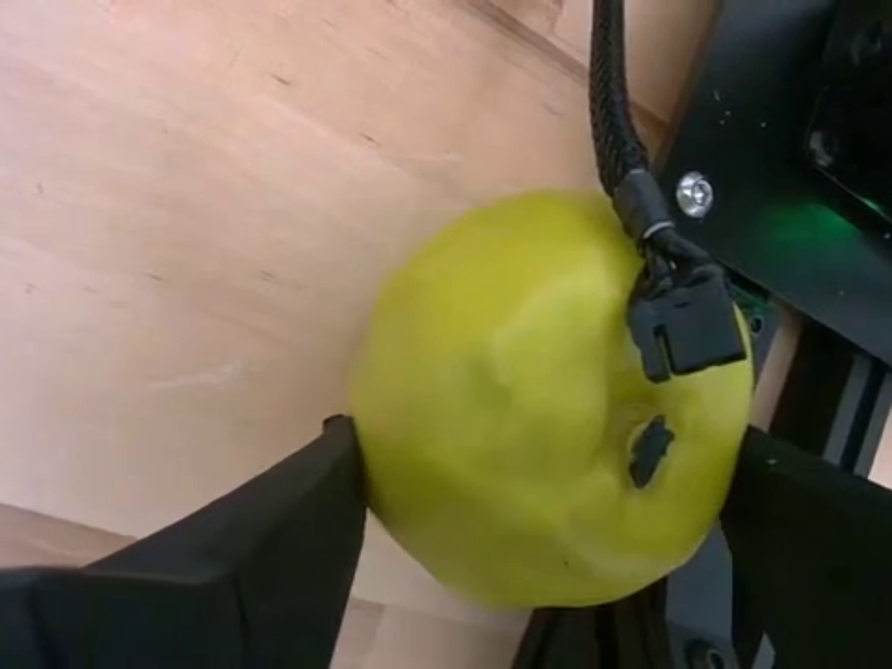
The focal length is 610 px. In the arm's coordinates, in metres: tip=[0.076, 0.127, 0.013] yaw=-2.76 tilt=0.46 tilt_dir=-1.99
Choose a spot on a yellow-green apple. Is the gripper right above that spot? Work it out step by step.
Yellow-green apple: at (539, 402)
Where the gripper would land: (549, 441)
Offset right in the picture ≈ -0.015 m
Offset up in the picture ≈ 0.011 m
Picture right, in the arm's axes = (cos(yaw), sin(yaw)) = (cos(-2.76), sin(-2.76)) = (-0.928, -0.372)
Picture up, in the arm's axes = (-sin(yaw), cos(yaw)) = (0.372, -0.928)
Move = offset right × picture right + offset up × picture up = -0.015 × (-0.928, -0.372) + 0.011 × (0.372, -0.928) = (0.018, -0.005) m
New position = tip + move = (0.076, 0.127) + (0.018, -0.005) = (0.094, 0.122) m
Distance to move = √(0.018² + (-0.005)²) = 0.019 m
Lined up (within 0.02 m)? 0.019 < 0.02, so yes
